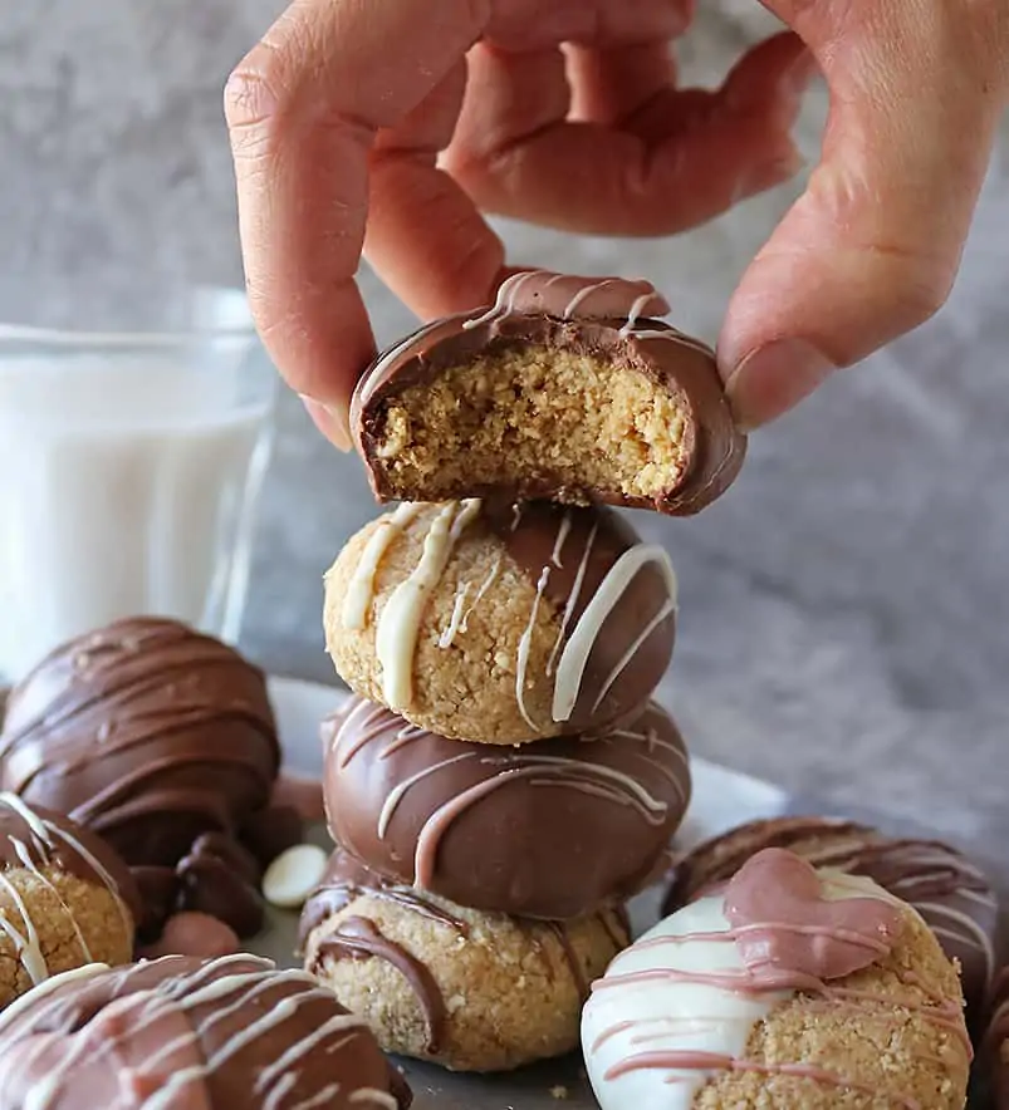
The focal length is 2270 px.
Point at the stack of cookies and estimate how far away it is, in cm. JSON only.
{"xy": [510, 667], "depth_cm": 29.0}
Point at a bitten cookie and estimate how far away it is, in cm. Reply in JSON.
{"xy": [550, 402], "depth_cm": 28.6}
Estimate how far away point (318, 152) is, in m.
0.295
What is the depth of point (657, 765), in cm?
31.4
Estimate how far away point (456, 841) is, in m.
0.300
